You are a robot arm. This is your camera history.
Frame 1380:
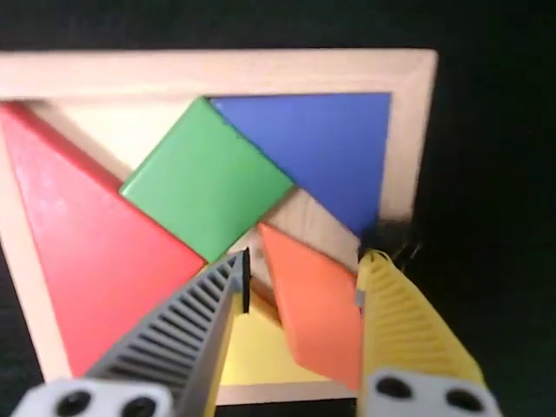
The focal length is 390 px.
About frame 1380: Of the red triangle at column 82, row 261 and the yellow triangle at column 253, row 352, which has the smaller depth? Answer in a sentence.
The red triangle sits closer.

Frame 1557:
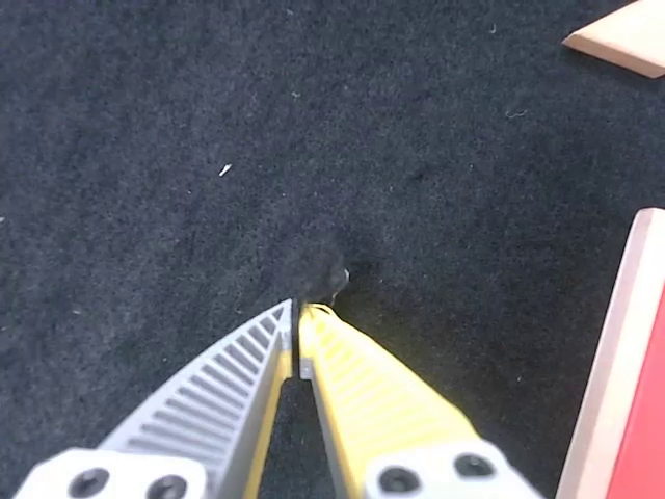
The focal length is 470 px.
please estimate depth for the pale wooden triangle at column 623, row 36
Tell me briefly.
Around 15.3 cm.

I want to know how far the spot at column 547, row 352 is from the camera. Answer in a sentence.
The camera is 14.6 cm from the spot at column 547, row 352.

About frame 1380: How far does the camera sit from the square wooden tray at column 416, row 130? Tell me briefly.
Close to 11.0 cm.

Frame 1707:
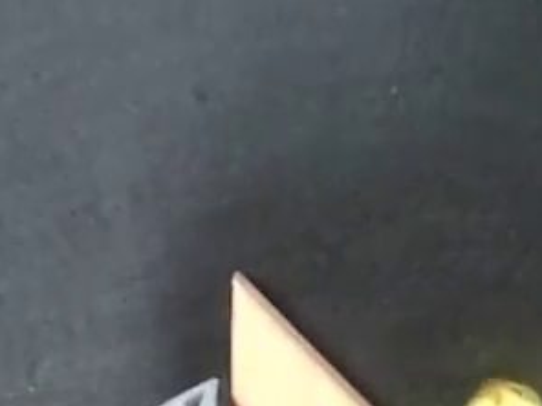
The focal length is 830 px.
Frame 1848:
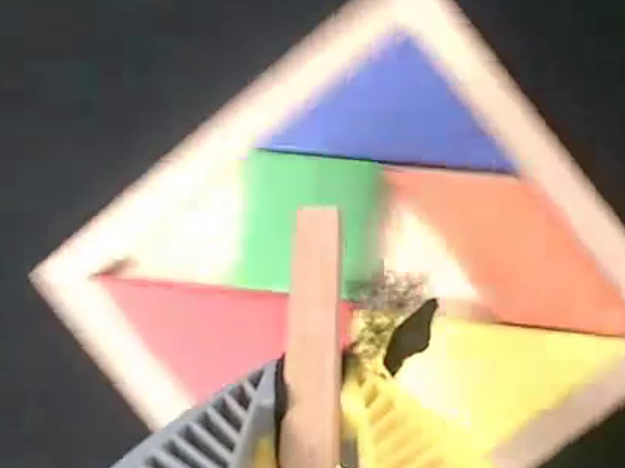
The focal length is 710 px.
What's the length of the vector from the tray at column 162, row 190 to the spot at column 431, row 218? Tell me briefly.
Best guess: 6.9 cm.

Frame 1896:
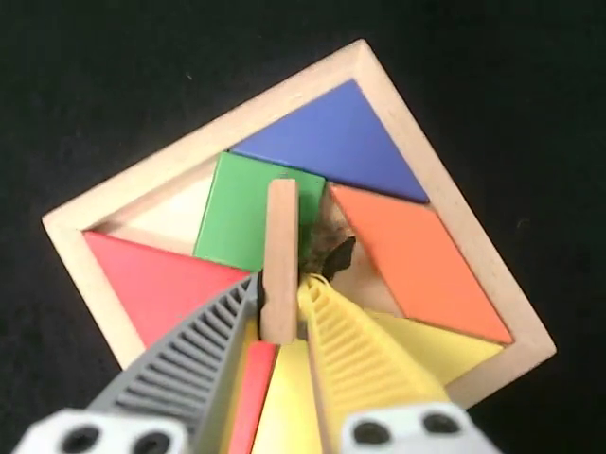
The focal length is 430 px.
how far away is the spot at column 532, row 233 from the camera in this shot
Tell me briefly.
14.5 cm, roughly.

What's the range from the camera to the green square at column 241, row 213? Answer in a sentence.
It's about 13.8 cm away.

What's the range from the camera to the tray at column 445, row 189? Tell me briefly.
14.2 cm, roughly.

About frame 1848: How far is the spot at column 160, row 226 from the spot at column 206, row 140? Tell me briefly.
Somewhere around 2.5 cm.

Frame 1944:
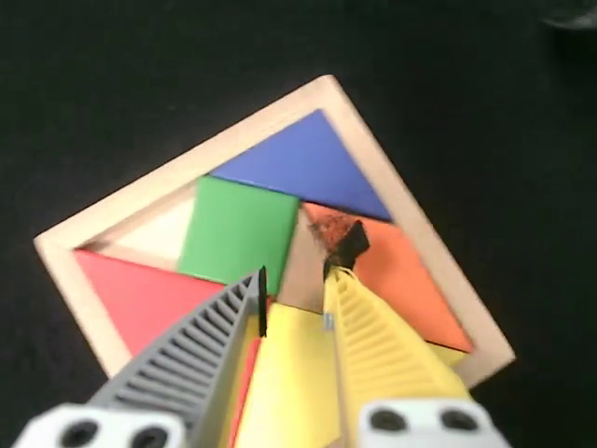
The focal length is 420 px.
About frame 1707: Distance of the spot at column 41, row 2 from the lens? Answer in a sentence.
The spot at column 41, row 2 sits about 10.0 cm away.

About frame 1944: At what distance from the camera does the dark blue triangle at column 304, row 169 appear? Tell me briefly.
Estimated at 15.5 cm.

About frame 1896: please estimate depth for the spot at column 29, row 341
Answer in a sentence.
I'd estimate 13.9 cm.

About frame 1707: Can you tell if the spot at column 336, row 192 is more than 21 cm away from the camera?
nope

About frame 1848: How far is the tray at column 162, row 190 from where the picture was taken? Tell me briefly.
Looks like 18.4 cm.

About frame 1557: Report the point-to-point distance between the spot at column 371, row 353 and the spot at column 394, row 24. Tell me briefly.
Around 10.1 cm, point to point.

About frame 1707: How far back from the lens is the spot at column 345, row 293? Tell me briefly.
10.6 cm.

